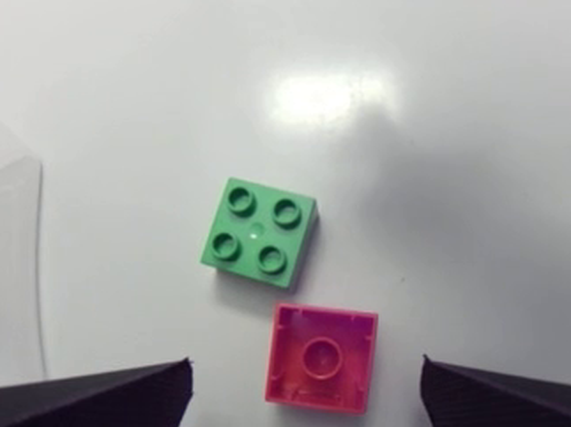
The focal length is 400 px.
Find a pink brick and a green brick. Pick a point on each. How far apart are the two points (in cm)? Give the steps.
Pink brick: pixel (322, 353), depth ≈ 12.4 cm
Green brick: pixel (260, 230), depth ≈ 13.1 cm
Difference in the image plane ≈ 4.4 cm
Depth difference = 13.1 - 12.4 = 0.7 cm
Total distance = √(difference in the image plane² + depth difference²) = √(4.4² + 0.7²) = 4.5 cm
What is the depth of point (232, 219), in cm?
13.2
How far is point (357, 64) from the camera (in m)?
0.157
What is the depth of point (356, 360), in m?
0.124
